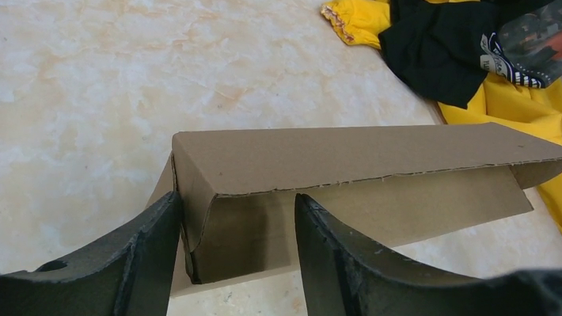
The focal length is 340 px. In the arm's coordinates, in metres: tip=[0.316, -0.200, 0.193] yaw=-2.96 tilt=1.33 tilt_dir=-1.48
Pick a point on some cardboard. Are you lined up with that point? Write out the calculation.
Cardboard: pixel (480, 162)
Spot straight below the gripper: (235, 203)
Gap right in the image ≈ 0.138 m
Gap up in the image ≈ 0.032 m
Image right, in the arm's axes = (cos(yaw), sin(yaw)) = (cos(-2.96), sin(-2.96)) = (-0.984, -0.181)
Image up, in the arm's axes = (-sin(yaw), cos(yaw)) = (0.181, -0.984)
Move = gap right × image right + gap up × image up = 0.138 × (-0.984, -0.181) + 0.032 × (0.181, -0.984) = (-0.130, -0.056) m
New position = tip + move = (0.316, -0.200) + (-0.130, -0.056) = (0.186, -0.256) m
Length of the move = √((-0.130)² + (-0.056)²) = 0.142 m
Lined up (within 0.02 m)? 0.142 ≥ 0.02, so no
